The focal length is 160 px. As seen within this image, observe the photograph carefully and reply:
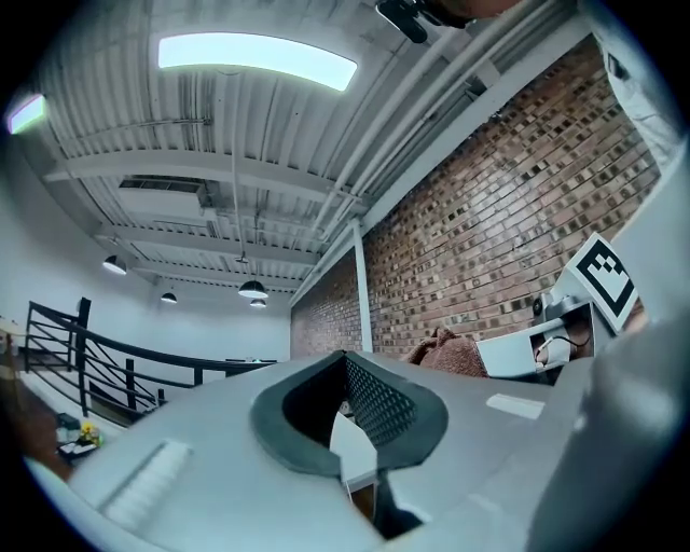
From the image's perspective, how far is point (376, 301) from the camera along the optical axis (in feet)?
5.446

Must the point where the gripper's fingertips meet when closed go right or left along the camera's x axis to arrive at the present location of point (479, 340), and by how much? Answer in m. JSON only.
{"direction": "right", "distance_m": 0.771}

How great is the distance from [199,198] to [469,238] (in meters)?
2.777

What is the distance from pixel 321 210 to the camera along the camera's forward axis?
74.95 inches

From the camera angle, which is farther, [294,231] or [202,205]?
[294,231]

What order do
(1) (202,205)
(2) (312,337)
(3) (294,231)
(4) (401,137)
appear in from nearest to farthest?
1. (4) (401,137)
2. (1) (202,205)
3. (3) (294,231)
4. (2) (312,337)

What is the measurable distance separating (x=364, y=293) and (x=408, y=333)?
567 mm

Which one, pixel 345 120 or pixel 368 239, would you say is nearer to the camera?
pixel 345 120

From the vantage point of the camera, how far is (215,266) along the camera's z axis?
3967 millimetres

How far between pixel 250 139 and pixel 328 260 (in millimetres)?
2232

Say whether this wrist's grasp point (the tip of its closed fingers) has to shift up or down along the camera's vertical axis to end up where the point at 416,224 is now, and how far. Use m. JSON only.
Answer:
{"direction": "up", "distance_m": 0.456}

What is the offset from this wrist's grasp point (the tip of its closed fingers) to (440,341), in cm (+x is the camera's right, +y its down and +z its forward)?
(7.8, 0.9, 1.7)

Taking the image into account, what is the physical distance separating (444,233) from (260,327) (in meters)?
6.077

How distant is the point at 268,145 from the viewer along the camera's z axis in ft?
4.634

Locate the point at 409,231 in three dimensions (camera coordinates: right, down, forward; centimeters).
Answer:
(57.8, -36.1, 136.8)

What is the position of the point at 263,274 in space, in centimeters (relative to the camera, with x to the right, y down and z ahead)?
(-248.0, 8.0, 473.0)

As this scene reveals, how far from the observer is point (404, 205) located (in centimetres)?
144.0

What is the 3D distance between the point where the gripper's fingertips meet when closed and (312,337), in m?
3.830

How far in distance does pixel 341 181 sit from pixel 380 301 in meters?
1.273

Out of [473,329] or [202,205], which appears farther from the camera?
[202,205]

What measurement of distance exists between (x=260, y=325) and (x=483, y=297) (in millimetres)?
6187

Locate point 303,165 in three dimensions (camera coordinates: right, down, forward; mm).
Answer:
(-480, -1265, 1706)

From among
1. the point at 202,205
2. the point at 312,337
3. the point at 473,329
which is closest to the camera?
the point at 473,329

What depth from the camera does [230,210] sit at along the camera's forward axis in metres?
1.952

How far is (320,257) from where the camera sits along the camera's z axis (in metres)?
3.719

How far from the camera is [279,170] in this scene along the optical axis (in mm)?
1599

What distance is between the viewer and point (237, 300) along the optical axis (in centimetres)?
522.5
